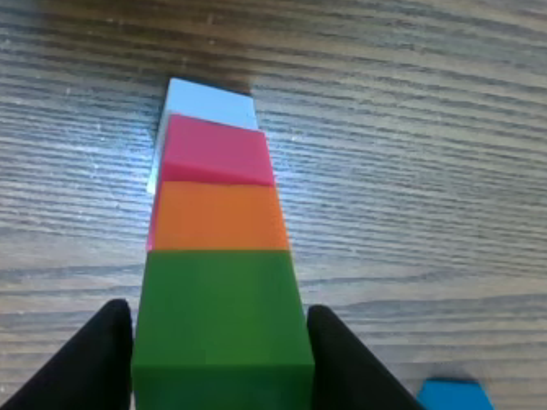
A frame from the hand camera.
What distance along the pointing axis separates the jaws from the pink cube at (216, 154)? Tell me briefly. Looks like 39 millimetres.
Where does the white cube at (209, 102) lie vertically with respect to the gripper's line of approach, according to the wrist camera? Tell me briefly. A correction of 18 millimetres up.
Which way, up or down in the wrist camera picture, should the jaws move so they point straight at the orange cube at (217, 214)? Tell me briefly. In the picture, up.
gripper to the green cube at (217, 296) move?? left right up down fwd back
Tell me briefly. You'd move 0 millimetres to the right, 13 millimetres up and 5 millimetres back.
